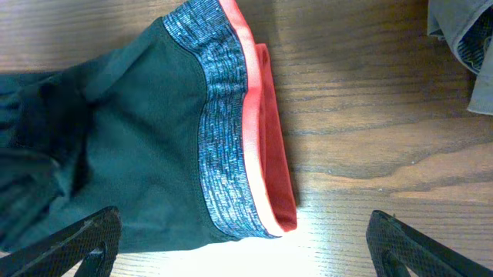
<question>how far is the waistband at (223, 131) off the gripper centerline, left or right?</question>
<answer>1.4 cm to the left</answer>
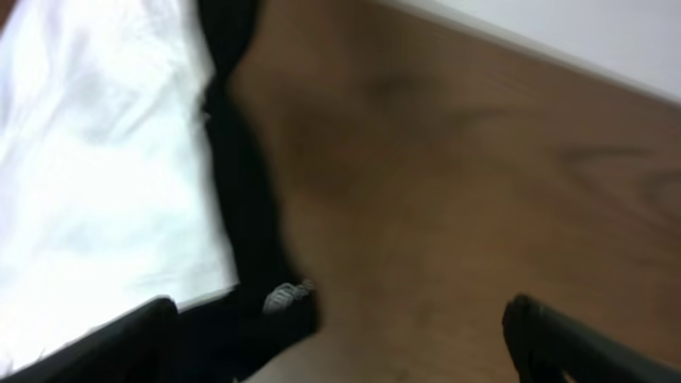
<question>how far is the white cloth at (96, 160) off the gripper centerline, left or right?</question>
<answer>17.8 cm to the left</answer>
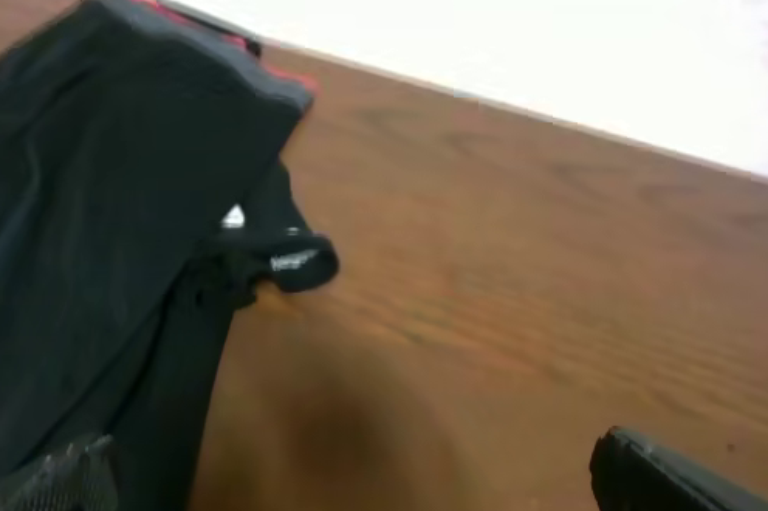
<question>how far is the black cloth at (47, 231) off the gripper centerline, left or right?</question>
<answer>17.9 cm to the left</answer>
